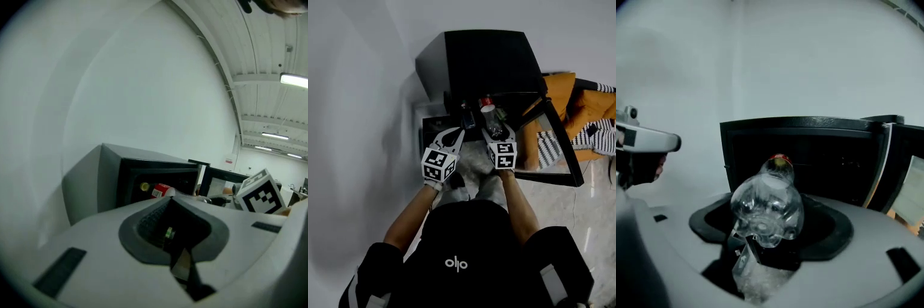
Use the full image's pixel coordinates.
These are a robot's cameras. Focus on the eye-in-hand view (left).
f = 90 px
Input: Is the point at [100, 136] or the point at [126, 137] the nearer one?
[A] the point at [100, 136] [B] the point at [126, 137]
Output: A
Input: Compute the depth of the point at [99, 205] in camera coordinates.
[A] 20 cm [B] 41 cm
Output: B
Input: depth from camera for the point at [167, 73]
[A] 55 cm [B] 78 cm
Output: A
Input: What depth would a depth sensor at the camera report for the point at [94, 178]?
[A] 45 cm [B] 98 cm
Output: A
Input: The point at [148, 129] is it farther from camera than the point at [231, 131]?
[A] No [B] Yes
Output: A
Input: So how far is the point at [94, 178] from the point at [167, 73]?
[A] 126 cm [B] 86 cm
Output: B
